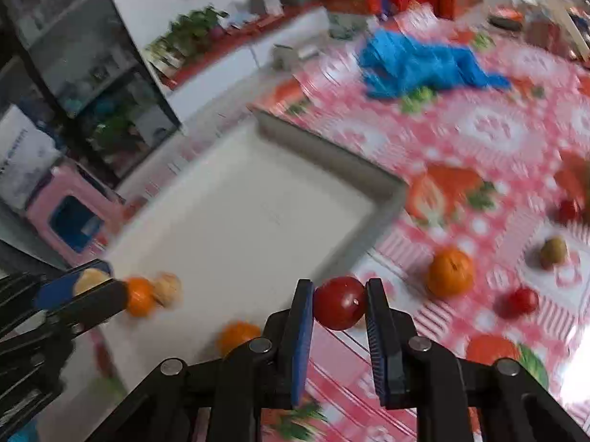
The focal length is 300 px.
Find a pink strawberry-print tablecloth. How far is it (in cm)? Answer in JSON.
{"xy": [489, 126], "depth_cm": 30.3}
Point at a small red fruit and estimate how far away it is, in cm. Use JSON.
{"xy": [523, 302], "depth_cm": 17.6}
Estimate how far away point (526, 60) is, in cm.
38.3
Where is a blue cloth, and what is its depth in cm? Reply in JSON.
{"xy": [422, 64], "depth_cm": 34.0}
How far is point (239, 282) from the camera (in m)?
0.241
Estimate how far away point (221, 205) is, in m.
0.293
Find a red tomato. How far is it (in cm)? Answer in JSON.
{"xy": [340, 302], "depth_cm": 11.9}
